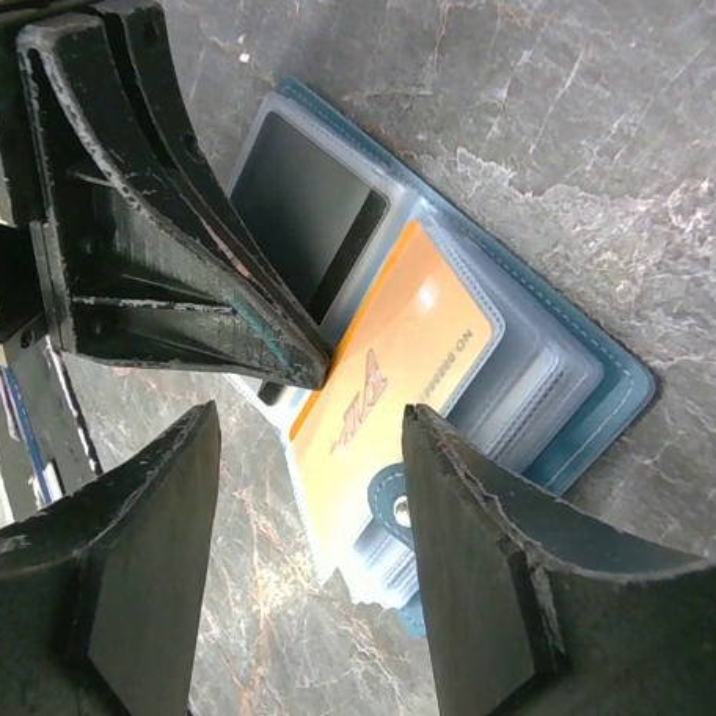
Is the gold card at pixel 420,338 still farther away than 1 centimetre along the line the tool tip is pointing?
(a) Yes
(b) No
(a) Yes
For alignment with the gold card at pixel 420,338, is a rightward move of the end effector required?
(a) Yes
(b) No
(a) Yes
